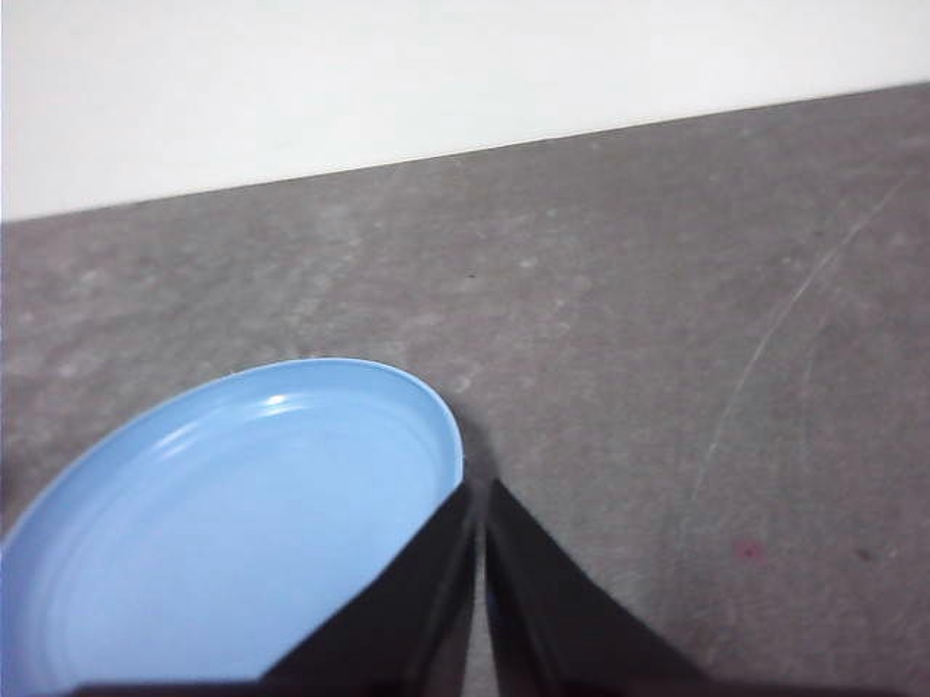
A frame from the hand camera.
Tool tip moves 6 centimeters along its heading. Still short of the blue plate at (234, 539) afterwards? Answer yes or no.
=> Yes.
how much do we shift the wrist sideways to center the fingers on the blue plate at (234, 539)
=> 10.8 centimeters to the left.
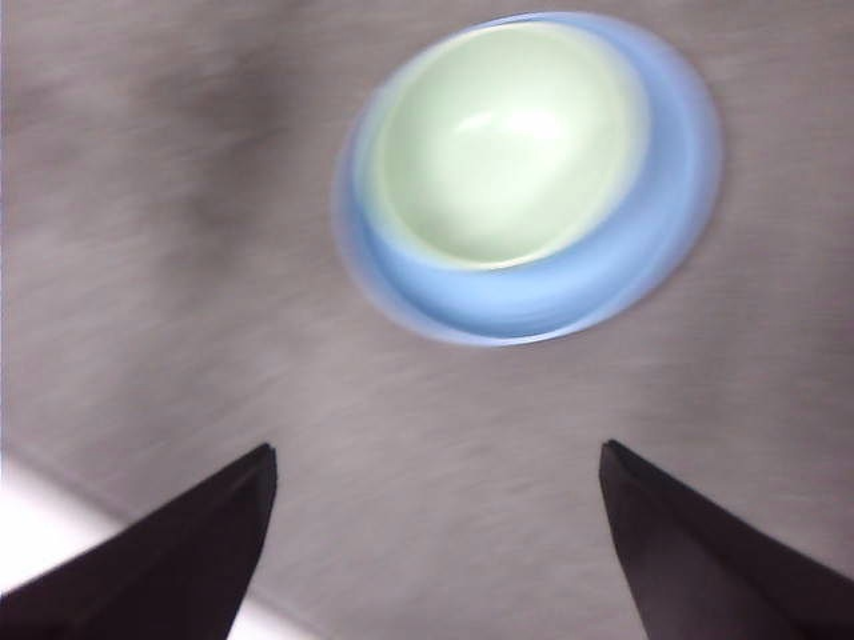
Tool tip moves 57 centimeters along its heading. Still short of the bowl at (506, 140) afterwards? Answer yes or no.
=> No.
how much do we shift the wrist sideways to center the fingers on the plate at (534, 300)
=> 5.4 centimeters to the right.
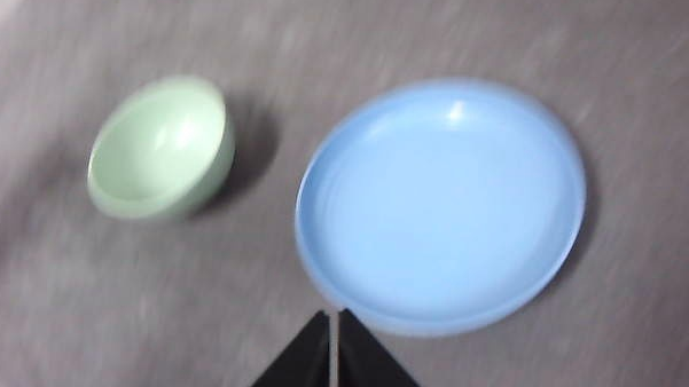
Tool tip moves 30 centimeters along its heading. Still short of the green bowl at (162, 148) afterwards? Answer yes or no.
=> Yes.
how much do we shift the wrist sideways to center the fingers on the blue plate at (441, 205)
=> 8.2 centimeters to the right.
